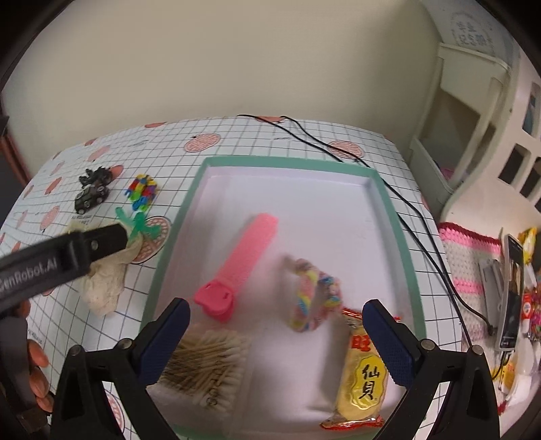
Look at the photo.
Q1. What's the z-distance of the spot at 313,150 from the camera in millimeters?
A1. about 323 mm

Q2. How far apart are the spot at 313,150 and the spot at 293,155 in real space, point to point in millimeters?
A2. about 39 mm

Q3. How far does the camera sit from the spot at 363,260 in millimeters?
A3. about 202 mm

